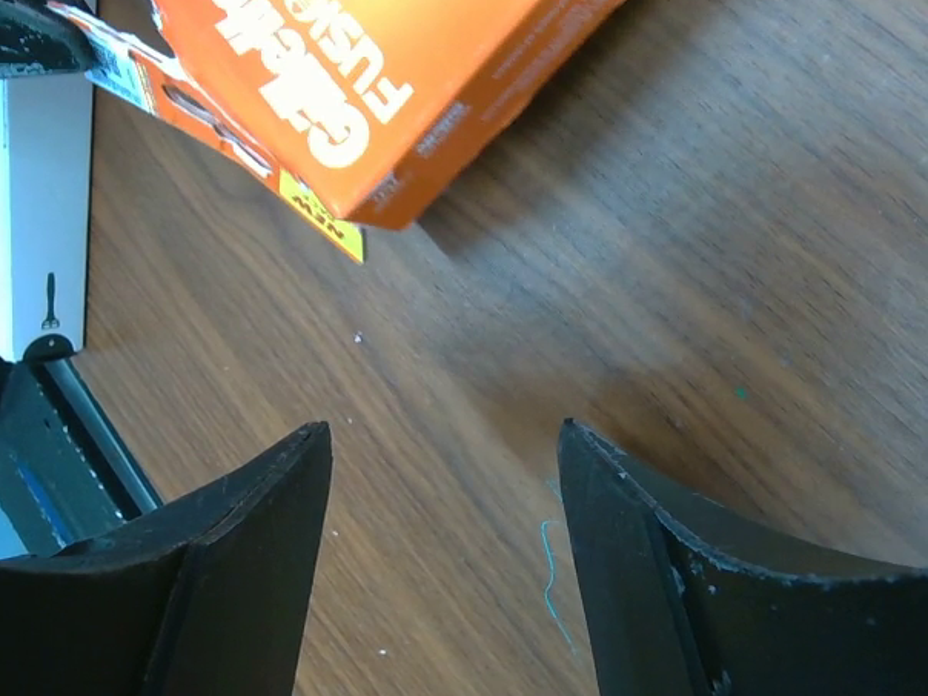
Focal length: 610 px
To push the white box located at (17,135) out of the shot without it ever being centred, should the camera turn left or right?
right
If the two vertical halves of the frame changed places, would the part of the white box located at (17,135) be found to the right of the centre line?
yes
